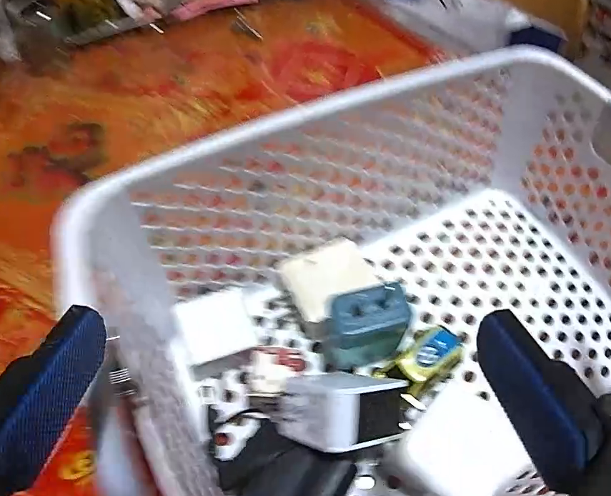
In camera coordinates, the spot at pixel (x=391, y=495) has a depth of 206 millimetres.
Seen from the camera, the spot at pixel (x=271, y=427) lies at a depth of 207 millimetres.
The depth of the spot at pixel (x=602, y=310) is 258 millimetres.
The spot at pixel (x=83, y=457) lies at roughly 229 millimetres from the camera.
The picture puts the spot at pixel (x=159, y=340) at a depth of 238 millimetres.
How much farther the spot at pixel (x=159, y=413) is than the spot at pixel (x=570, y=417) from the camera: 105 millimetres.
